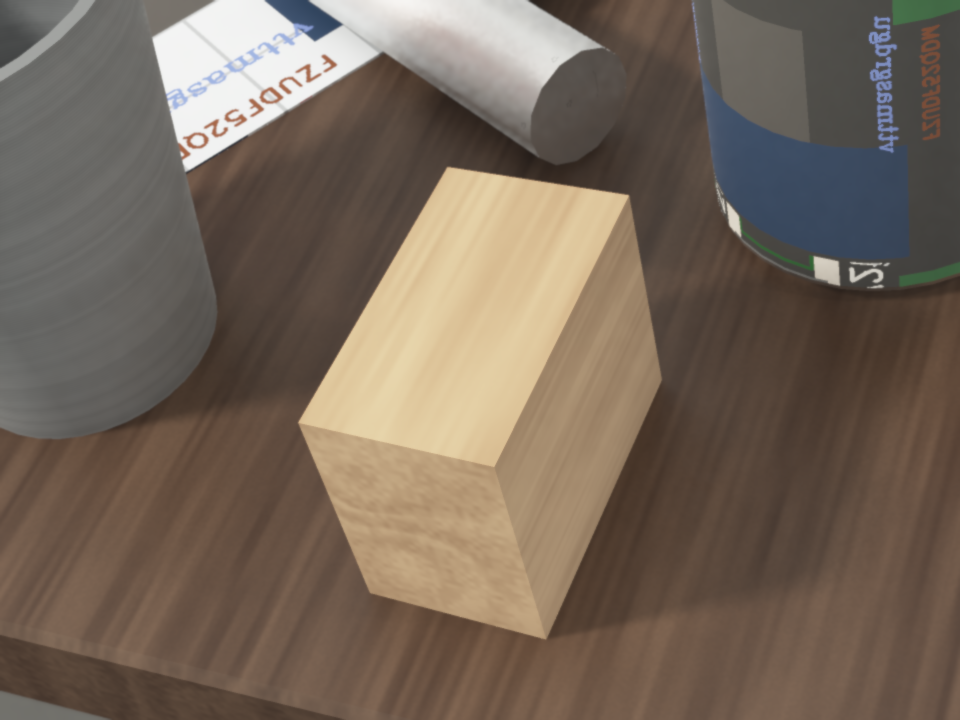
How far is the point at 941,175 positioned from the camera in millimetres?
320

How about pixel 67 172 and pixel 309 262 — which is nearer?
pixel 67 172

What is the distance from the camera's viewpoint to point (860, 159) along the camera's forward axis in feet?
1.04

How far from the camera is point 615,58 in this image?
377 mm

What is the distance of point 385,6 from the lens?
400mm

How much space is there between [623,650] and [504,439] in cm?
5.1

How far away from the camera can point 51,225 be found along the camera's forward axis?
0.32 metres

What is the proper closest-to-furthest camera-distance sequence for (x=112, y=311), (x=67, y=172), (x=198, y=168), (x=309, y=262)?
1. (x=67, y=172)
2. (x=112, y=311)
3. (x=309, y=262)
4. (x=198, y=168)

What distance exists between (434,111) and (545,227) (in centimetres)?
11.0

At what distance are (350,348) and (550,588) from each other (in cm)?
5.4

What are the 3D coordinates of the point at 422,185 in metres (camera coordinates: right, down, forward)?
(-0.013, -0.038, 0.392)

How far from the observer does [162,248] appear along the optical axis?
342mm

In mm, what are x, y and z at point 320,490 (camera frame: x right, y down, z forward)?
(-30, 25, 341)

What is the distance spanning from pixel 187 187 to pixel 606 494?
10.4 cm

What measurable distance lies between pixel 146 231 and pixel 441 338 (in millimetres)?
73

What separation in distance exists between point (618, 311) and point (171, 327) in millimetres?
95

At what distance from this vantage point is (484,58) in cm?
37.9

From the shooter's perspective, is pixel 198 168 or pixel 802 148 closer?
pixel 802 148

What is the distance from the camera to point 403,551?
0.31 metres

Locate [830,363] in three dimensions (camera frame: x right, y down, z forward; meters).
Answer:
(0.066, 0.001, 0.338)

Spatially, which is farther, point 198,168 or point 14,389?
point 198,168

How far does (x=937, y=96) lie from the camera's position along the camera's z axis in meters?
0.31

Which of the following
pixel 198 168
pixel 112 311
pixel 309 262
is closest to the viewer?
pixel 112 311
